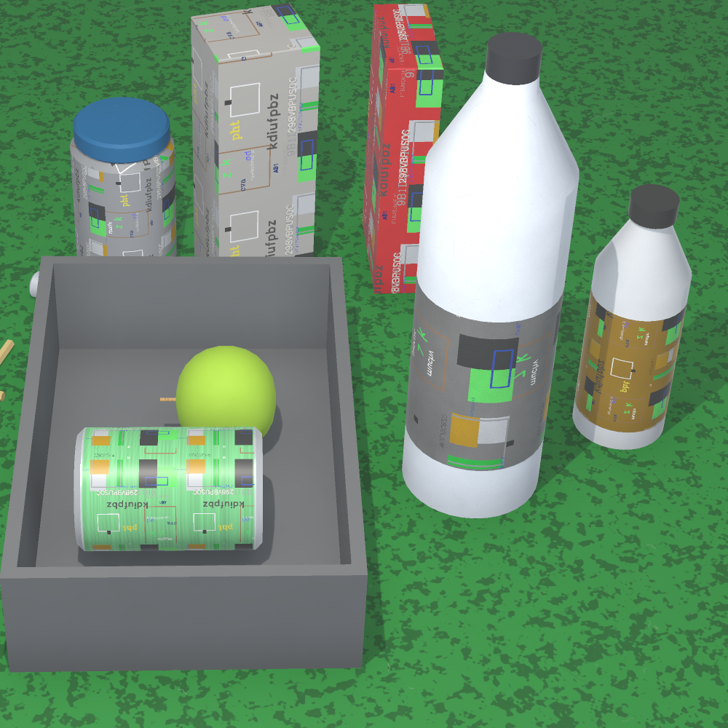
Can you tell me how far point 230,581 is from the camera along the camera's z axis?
3.421 feet

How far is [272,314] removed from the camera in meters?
1.29

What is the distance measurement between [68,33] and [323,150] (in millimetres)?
282

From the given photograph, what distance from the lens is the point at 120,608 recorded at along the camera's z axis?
3.449 ft

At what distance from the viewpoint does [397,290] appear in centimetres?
137.3

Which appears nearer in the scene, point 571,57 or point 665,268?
point 665,268

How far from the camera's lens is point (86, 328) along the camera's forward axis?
4.245ft

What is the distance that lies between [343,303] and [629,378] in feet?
0.63

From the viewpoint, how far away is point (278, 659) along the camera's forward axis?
1.08m

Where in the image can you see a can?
[168,488]

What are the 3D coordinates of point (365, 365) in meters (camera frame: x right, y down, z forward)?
(0.001, 0.001, 1.309)

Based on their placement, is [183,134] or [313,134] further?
[183,134]

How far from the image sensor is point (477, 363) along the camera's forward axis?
1.12 m

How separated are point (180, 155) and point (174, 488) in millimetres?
465

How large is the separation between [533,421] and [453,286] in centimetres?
12.0

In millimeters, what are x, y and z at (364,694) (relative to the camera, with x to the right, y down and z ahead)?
(0, 187, 1077)

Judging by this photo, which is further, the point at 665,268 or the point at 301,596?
the point at 665,268

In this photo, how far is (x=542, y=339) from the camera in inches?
44.15
